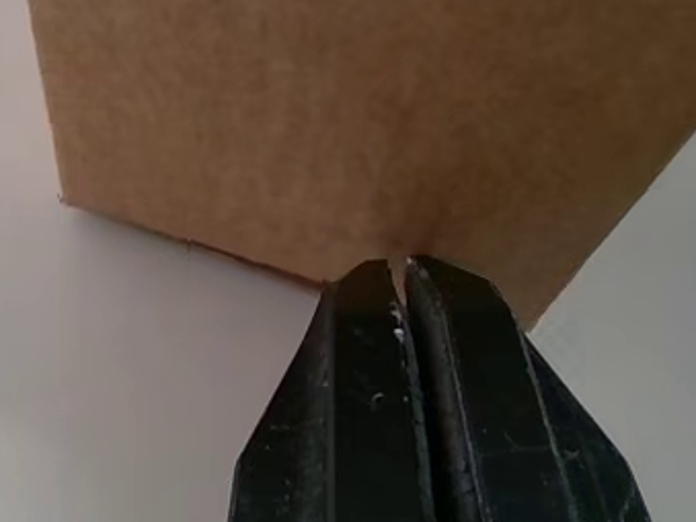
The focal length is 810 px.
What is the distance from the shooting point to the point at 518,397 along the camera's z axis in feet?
0.22

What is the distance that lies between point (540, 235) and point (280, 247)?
3.6 cm

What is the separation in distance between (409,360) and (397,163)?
0.03 m

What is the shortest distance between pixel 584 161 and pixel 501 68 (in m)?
0.01

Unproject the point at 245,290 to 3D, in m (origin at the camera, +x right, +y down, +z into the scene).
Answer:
(-0.015, 0.004, 0.121)

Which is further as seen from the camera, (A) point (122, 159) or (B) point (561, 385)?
(A) point (122, 159)

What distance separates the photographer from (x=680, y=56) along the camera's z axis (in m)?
0.07

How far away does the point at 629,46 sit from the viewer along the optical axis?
71mm

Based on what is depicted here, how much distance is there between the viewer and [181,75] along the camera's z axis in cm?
8.7

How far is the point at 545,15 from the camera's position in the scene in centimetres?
7.0

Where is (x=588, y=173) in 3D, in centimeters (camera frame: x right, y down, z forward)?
(2.4, -0.9, 8.1)

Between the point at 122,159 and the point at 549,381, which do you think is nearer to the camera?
the point at 549,381

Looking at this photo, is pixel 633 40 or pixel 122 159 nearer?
pixel 633 40

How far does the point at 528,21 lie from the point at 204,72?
0.04m

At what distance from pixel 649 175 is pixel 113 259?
7.7 centimetres

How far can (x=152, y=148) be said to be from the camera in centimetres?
9.9

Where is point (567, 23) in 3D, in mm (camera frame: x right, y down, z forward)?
(19, -21, 70)

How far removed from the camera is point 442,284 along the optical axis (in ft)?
0.27

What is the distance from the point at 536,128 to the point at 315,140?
2.5cm

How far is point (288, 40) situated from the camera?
3.10 inches

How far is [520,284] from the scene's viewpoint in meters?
0.10
